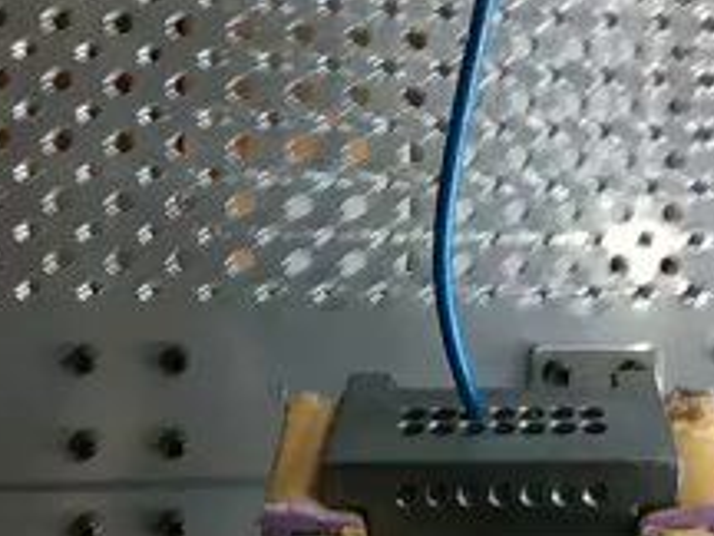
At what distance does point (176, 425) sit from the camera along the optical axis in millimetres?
382

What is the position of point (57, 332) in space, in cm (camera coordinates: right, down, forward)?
(-10.6, 2.3, 37.7)

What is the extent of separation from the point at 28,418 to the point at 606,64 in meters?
0.25

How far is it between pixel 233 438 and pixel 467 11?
18.3cm

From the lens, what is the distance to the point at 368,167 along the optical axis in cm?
37.6

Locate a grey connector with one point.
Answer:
[500, 454]

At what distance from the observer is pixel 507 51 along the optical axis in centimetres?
37.2

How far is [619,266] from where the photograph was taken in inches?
15.12

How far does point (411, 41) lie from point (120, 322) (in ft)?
0.49

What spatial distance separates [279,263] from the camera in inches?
14.86

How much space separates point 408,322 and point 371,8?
0.12 meters

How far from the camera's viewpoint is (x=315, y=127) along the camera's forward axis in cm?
37.4

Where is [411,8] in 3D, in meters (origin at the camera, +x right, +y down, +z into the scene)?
(0.020, -0.096, 0.370)

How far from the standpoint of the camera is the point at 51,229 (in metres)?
0.37

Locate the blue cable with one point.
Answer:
(451, 193)

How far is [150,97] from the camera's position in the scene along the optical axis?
37.0 cm
